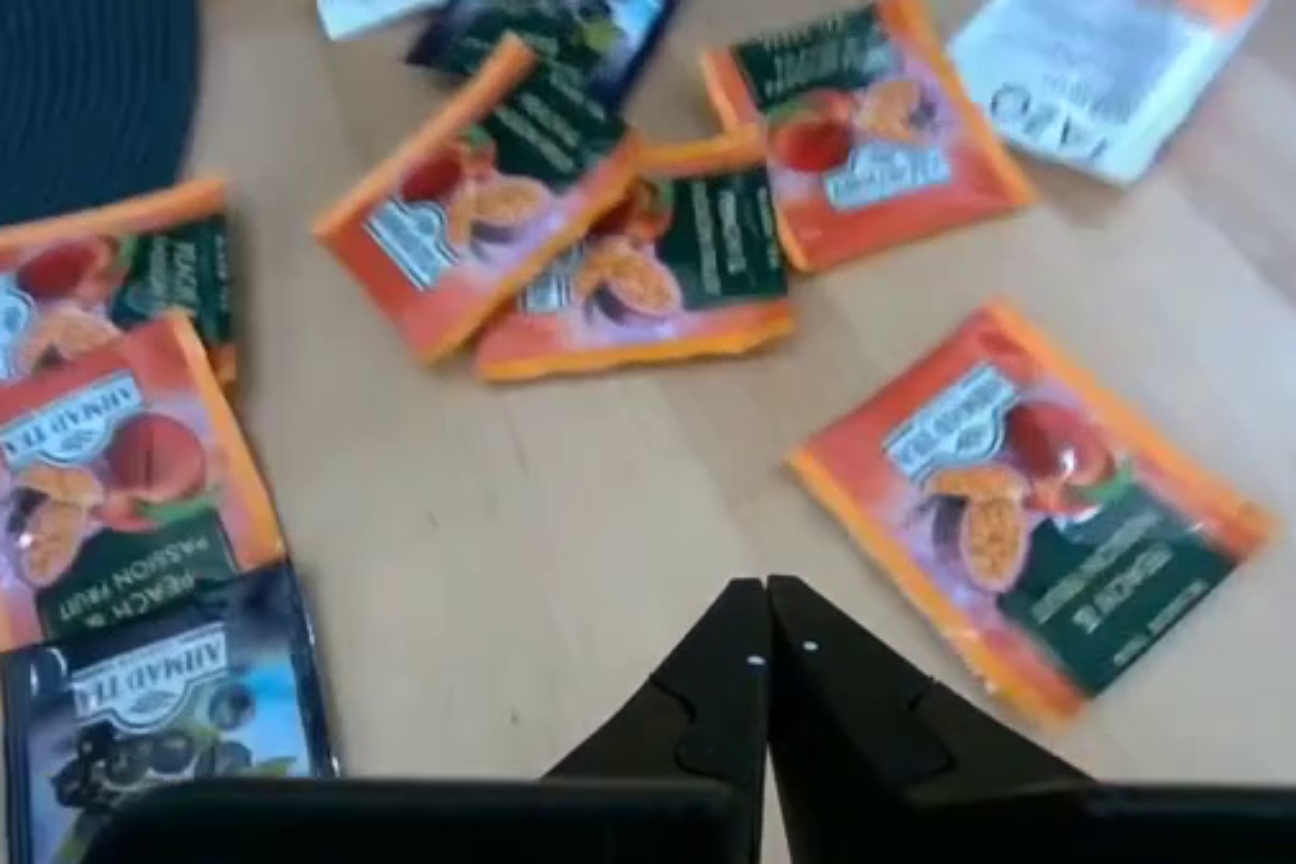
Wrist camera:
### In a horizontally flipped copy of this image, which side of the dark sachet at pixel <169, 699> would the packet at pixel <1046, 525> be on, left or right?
left

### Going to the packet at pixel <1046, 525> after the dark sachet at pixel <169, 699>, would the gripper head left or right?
right

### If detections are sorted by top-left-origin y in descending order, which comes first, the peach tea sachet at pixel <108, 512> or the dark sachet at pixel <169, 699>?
the dark sachet

